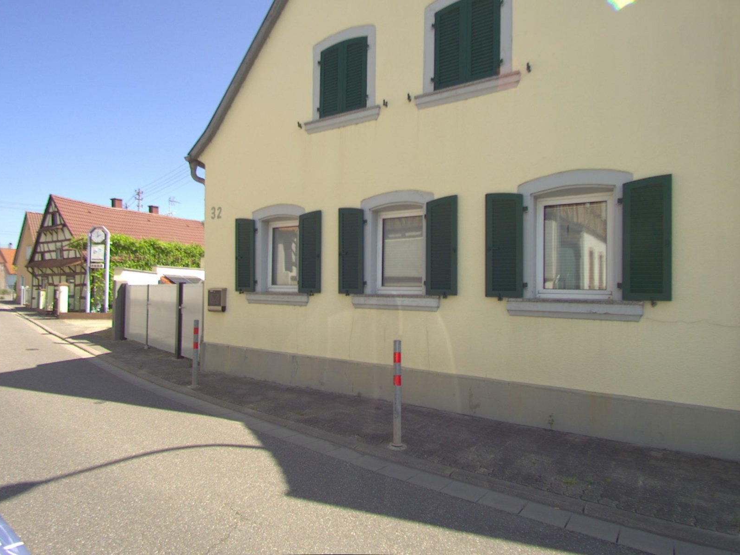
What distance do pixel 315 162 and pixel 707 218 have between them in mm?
4785

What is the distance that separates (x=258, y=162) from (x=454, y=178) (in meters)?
3.42

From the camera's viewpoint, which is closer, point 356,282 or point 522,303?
point 522,303

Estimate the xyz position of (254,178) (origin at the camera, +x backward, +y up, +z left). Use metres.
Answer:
(-7.54, 1.60, 1.92)

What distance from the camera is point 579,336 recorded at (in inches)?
197

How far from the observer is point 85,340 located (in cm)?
1097

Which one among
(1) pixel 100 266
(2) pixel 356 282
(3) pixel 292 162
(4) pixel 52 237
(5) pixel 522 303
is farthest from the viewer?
(4) pixel 52 237

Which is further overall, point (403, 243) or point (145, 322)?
point (145, 322)

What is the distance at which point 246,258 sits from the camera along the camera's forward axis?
24.7ft

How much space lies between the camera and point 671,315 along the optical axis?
4625 mm

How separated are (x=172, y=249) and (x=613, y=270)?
25.7 meters

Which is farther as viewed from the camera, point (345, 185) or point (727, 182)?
point (345, 185)

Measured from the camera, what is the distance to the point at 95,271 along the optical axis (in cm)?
2696

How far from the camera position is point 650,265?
473 centimetres

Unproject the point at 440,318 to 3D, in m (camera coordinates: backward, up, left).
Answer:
(-5.83, -0.50, -0.87)

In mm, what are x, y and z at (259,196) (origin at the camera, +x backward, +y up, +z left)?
(-7499, 1292, 1828)

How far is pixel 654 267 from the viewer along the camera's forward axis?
470 centimetres

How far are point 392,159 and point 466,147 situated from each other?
1.01 meters

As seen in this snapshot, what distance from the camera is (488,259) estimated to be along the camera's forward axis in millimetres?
5505

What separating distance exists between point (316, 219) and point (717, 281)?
4696mm

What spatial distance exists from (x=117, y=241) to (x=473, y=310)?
23004 millimetres

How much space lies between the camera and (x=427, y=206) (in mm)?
5909

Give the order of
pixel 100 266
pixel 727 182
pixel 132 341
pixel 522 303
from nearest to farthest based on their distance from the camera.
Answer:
1. pixel 727 182
2. pixel 522 303
3. pixel 132 341
4. pixel 100 266
